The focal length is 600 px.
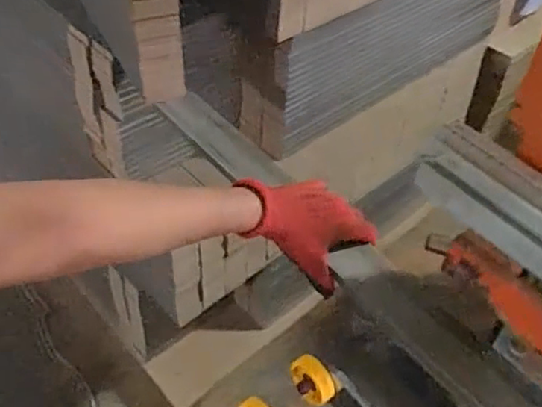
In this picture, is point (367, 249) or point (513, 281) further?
point (367, 249)

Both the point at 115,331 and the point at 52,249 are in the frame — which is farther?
the point at 115,331

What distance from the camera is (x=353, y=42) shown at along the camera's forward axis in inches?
44.31

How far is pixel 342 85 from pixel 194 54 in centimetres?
31.1

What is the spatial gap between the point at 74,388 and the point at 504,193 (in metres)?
1.363

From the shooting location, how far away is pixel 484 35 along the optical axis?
1.677 meters

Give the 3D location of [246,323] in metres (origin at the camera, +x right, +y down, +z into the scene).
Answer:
(-0.066, 0.314, 1.643)

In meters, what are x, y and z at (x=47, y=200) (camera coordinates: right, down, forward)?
(-0.177, -0.004, 0.476)

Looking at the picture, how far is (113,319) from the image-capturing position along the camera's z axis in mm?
1517

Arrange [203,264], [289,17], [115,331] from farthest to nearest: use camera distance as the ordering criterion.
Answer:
[115,331] > [203,264] > [289,17]

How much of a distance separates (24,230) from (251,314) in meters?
1.216

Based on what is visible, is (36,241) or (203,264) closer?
(36,241)

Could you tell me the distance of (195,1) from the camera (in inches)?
38.10

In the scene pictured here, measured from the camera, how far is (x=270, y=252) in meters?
1.349

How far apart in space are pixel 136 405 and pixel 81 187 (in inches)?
47.24

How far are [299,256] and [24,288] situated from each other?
3.711 feet

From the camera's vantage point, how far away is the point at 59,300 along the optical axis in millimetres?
1552

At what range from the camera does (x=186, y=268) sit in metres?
1.262

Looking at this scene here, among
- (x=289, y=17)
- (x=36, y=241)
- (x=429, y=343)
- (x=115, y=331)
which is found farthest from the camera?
(x=115, y=331)

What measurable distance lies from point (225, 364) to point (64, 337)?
41.5 cm

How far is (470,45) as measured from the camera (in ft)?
5.439

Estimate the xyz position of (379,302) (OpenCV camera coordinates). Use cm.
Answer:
(11.7, 10.4, 66.3)

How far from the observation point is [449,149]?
1.719 ft
